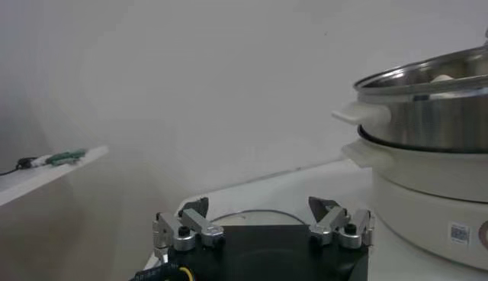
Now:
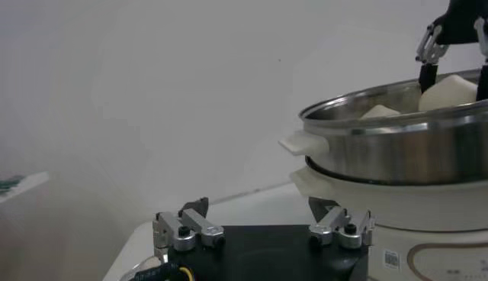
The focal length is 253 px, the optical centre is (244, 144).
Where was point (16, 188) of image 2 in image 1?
[83, 158]
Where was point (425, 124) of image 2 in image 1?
out of view
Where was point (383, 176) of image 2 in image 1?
[454, 143]
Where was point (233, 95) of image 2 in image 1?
[278, 72]
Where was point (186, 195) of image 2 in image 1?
[230, 171]
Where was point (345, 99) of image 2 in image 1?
[404, 70]
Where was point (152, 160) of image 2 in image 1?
[198, 137]
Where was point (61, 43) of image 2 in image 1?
[116, 25]
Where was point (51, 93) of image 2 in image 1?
[108, 73]
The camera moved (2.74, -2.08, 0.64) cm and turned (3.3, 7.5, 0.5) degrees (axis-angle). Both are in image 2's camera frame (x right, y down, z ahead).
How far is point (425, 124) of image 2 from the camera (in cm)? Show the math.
In image 1: out of view, so can't triangulate
Depth ≈ 22.9 cm
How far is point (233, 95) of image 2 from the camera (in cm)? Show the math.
In image 1: (278, 72)
Lens distortion: small
Corrected for the turn = (278, 72) rotated by (-3.3, -7.5, -0.5) degrees = (244, 88)
Disparity in x = 244 - 233 = 11 px
Pixels from centre = 244 - 244 = 0 px
Depth = (focal length * move right - pixels from centre * move ahead) / disparity = (253 * 2.74 - 0 * 0.64) / 11 = (693.22 - 0) / 11 = 693.22 / 11 = 63.0 cm
